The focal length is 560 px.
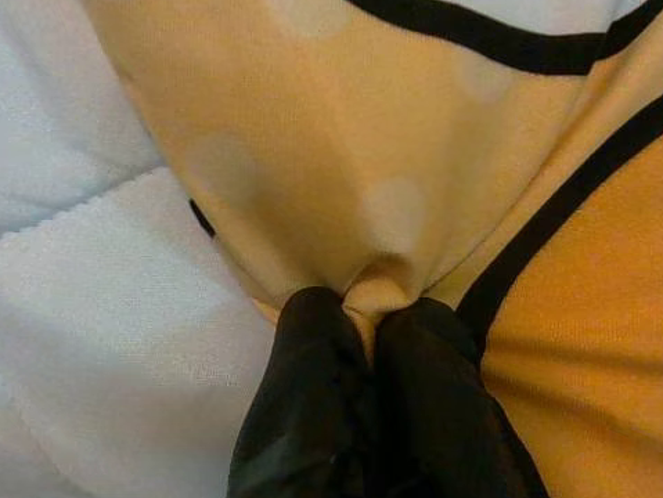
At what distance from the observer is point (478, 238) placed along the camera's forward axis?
0.087 m

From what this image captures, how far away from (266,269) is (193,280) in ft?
0.053

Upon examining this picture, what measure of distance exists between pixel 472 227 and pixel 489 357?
0.022 metres

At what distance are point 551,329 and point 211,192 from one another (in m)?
0.057

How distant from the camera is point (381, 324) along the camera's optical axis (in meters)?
0.078

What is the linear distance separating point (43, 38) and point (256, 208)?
4.1 centimetres

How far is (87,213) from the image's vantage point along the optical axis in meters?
0.098

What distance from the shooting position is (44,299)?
99mm

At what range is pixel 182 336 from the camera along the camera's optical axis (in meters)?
0.101

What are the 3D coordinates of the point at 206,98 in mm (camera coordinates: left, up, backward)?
(17, 20, -76)

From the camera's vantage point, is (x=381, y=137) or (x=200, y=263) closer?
(x=381, y=137)

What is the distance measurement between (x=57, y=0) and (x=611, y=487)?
0.109 meters

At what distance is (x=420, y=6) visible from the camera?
7.4 centimetres

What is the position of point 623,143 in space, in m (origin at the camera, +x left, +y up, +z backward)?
(-0.045, 0.016, -0.088)

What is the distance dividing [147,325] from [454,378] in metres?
0.057

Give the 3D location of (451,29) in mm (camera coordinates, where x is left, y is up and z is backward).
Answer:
(-16, 28, -75)

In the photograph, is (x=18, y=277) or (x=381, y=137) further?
(x=18, y=277)

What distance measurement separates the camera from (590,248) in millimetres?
90

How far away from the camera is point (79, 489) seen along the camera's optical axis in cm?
11.7

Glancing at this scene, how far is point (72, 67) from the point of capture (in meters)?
0.086
